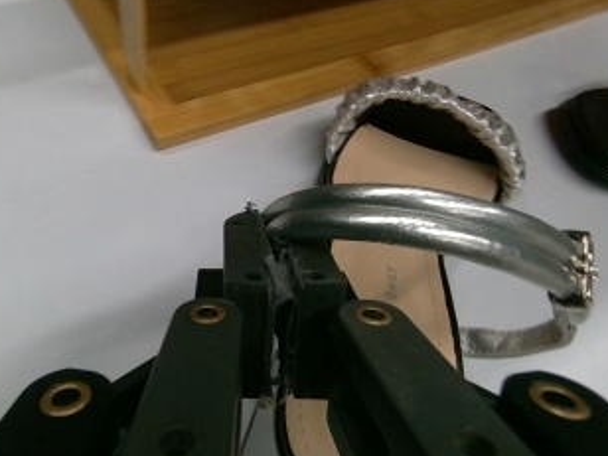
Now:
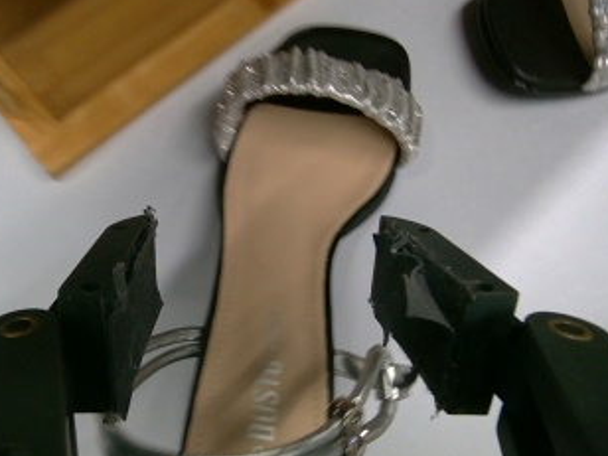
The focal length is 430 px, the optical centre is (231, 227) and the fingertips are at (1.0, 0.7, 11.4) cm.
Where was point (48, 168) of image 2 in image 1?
[154, 138]
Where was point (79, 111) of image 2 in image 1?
[196, 101]
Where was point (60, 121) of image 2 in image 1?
[177, 104]
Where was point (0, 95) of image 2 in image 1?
[135, 75]
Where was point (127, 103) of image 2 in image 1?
[240, 106]
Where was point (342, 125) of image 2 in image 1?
[444, 160]
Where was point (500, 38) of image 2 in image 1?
[590, 130]
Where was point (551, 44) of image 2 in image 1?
out of view
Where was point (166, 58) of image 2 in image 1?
[282, 84]
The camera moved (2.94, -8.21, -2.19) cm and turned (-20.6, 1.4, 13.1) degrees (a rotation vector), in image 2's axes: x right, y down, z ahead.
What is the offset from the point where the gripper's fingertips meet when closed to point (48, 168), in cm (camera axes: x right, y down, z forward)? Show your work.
Match in image 1: (154, 138)
Lens distortion: small
Corrected for the turn = (154, 138) rotated by (20.6, -1.4, -13.1) degrees = (90, -18)
Disparity in y = -18 - 168 = -186 px
Pixels from centre = -18 - 227 = -245 px
Depth = (focal length * move down - pixels from centre * move ahead) / disparity = (430 * (-8.21) - (-245) * (-2.19)) / (-186) = (-3530.3 - 536.55) / (-186) = -4066.85 / (-186) = 21.9 cm
Right of the camera = (x - centre x) * depth / focal length = (48 - 231) * 21.9 / 430 = -9.3 cm
Down from the camera = (y - centre y) * depth / focal length = (168 - 227) * 21.9 / 430 = -3.0 cm
From the fingertips = (right, down, depth) - fingertips = (-9.3, -3.0, 21.9) - (1.0, 0.7, 11.4) = (-10.3, -3.7, 10.5) cm
Between the fingers? no
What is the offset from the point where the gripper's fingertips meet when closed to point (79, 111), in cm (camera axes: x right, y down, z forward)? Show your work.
Match in image 1: (196, 101)
Lens distortion: small
Corrected for the turn = (196, 101) rotated by (20.6, -1.4, -13.1) degrees = (124, -79)
Disparity in y = -79 - 111 = -190 px
Pixels from centre = -79 - 227 = -306 px
Depth = (focal length * move down - pixels from centre * move ahead) / disparity = (430 * (-8.21) - (-306) * (-2.19)) / (-190) = (-3530.3 - 670.14) / (-190) = -4200.44 / (-190) = 22.1 cm
Right of the camera = (x - centre x) * depth / focal length = (79 - 231) * 22.1 / 430 = -7.8 cm
Down from the camera = (y - centre y) * depth / focal length = (111 - 227) * 22.1 / 430 = -6.0 cm
From the fingertips = (right, down, depth) - fingertips = (-7.8, -6.0, 22.1) - (1.0, 0.7, 11.4) = (-8.8, -6.7, 10.7) cm
Between the fingers? no
